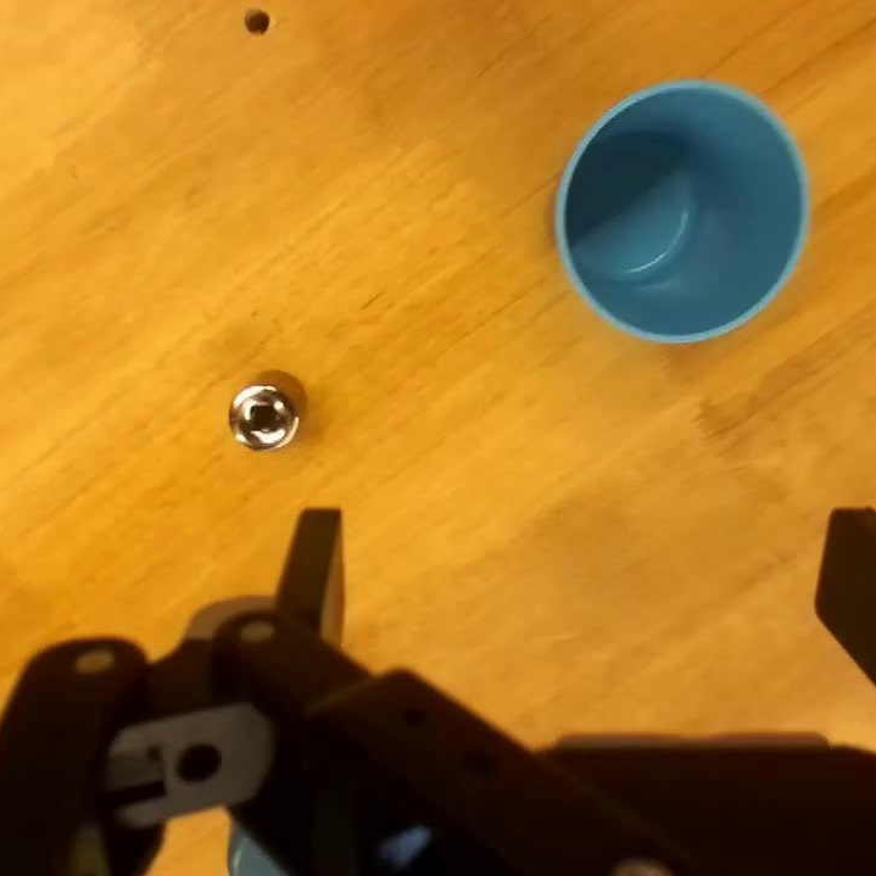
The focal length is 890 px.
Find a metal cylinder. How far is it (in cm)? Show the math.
Location: (264, 418)
Opposite edges: (267, 372), (267, 448)
Apparent size = 448 - 372 = 76 px
Real size: about 3.1 cm
Distance from the camera = focal length * real size / apparent size = 890 * 3.1 / 76 = 36.3 cm
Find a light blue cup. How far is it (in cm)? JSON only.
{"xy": [682, 212], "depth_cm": 34.7}
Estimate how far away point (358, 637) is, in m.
0.40
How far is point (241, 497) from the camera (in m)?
0.38
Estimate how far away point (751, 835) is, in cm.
8.3
